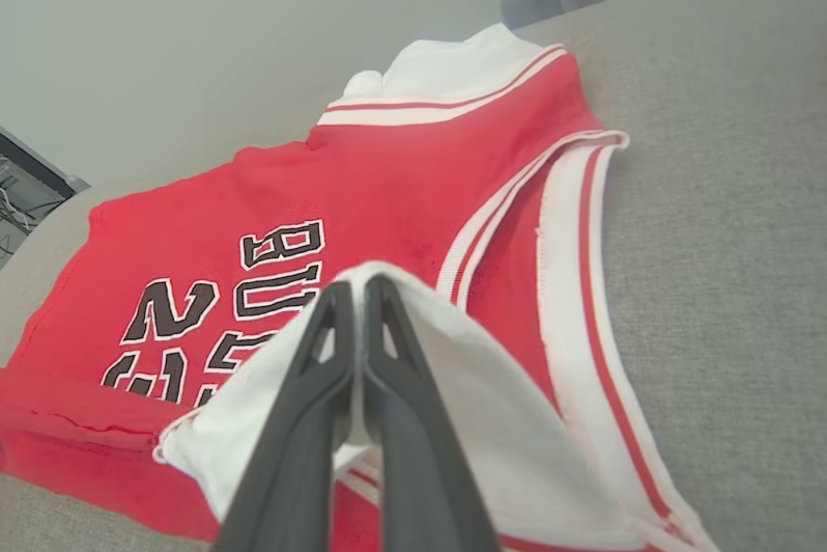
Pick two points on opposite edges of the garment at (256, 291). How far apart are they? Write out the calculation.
True size ≈ 36.8 cm
Edges: (21, 477), (562, 50)
Size in the image = sqrt((562 - 21)^2 + (477 - 50)^2) = 689 px
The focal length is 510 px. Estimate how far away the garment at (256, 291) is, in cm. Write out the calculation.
Distance from the camera = focal length * true size / size in the image = 510 * 36.8 / 689 = 27.2 cm
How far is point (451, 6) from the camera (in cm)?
60.8
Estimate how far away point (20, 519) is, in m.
0.279
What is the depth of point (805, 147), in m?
0.171
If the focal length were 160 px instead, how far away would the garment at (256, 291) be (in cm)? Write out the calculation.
Distance from the camera = focal length * true size / size in the image = 160 * 36.8 / 689 = 8.5 cm
